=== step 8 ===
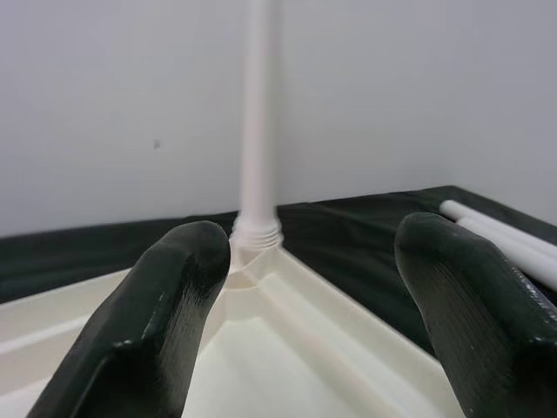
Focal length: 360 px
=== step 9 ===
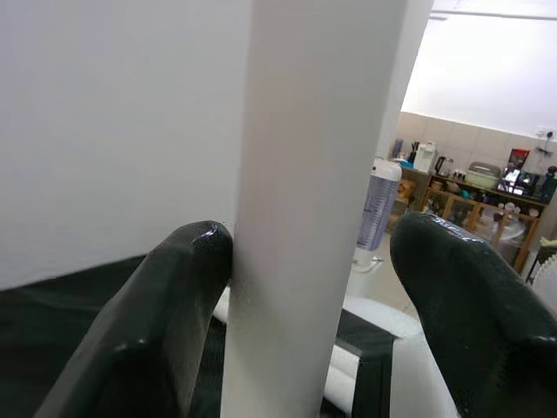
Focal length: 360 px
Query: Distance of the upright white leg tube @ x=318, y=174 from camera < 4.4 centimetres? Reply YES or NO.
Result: NO
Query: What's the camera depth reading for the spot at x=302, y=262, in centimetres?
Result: 8.1 centimetres
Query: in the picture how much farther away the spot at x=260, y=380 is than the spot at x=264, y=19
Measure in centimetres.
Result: 2.1 centimetres
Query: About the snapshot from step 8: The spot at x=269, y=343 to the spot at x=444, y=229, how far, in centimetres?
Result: 27.1 centimetres
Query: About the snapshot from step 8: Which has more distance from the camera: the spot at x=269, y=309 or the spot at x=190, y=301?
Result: the spot at x=269, y=309
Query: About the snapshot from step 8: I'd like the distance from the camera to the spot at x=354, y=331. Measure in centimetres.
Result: 31.4 centimetres
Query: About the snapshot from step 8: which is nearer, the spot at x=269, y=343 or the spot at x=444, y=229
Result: the spot at x=444, y=229
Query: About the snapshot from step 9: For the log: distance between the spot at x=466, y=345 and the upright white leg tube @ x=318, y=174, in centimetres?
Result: 4.4 centimetres
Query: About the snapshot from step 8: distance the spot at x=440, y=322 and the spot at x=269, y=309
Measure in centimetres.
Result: 28.3 centimetres
